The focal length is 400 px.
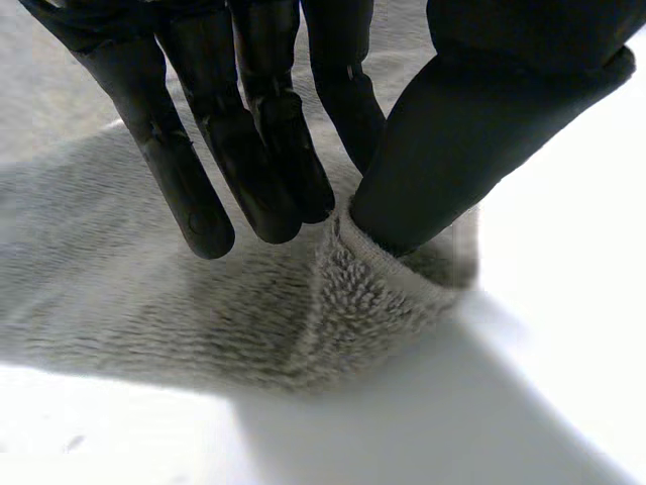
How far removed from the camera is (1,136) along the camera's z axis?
56.8cm

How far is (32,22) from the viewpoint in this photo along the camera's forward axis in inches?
20.83

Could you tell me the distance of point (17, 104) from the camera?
55.9cm

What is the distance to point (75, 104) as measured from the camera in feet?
1.93

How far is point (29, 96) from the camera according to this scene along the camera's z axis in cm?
56.1

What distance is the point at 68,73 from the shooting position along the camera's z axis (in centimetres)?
56.7
